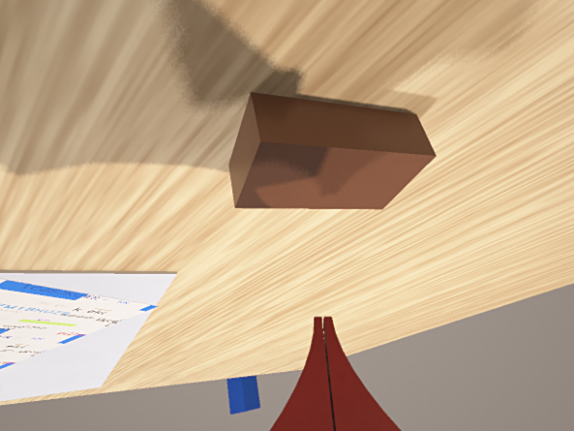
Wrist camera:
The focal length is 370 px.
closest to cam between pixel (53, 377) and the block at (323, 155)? The block at (323, 155)
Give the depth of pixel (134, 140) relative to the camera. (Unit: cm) 12.4 cm
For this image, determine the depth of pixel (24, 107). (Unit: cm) 10.5 cm
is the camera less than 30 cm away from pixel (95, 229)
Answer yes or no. Yes
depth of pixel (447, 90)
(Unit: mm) 130 mm
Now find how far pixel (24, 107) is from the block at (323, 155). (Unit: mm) 87 mm
